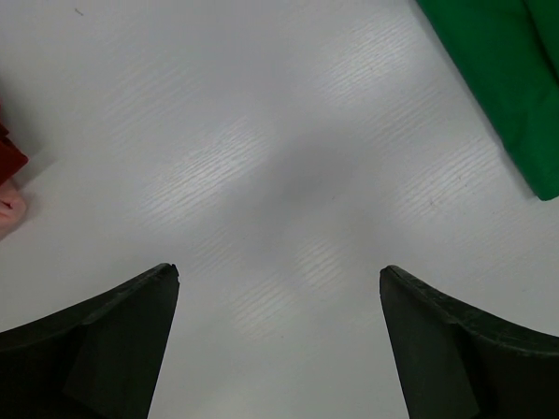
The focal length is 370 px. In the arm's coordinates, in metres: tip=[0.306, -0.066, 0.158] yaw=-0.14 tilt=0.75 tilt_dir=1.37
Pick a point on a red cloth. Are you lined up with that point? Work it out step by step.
Red cloth: pixel (8, 159)
Spot straight below the gripper: (276, 225)
Offset right in the image ~ -0.176 m
Offset up in the image ~ 0.052 m
Image right, in the arm's axes = (cos(yaw), sin(yaw)) = (cos(-0.14), sin(-0.14)) = (0.990, -0.140)
Image up, in the arm's axes = (-sin(yaw), cos(yaw)) = (0.140, 0.990)
Move = offset right * image right + offset up * image up = -0.176 * (0.990, -0.140) + 0.052 * (0.140, 0.990) = (-0.167, 0.076) m
New position = tip + move = (0.306, -0.066) + (-0.167, 0.076) = (0.139, 0.010) m
Length of the move = sqrt((-0.167)**2 + 0.076**2) = 0.183 m
Lined up (within 0.02 m)? 0.183 >= 0.02, so no
